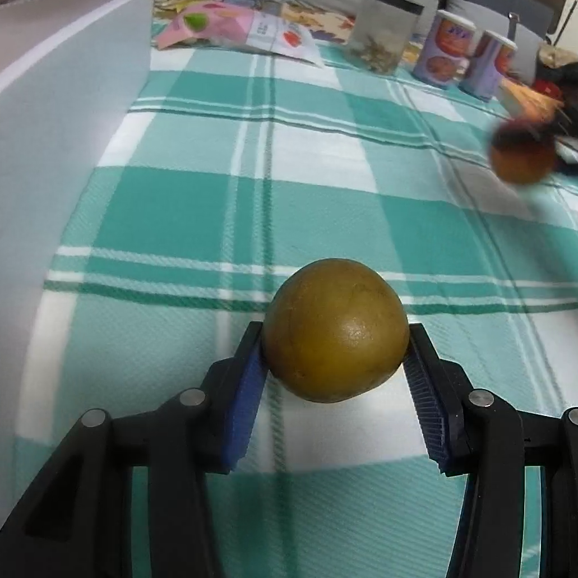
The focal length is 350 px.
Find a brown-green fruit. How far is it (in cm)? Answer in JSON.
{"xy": [337, 332], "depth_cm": 9.2}
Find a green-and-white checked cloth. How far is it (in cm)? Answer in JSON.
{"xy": [243, 168], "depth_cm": 22.6}
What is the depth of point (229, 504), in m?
0.099
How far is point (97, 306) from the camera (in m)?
0.134
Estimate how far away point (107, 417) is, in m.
0.060
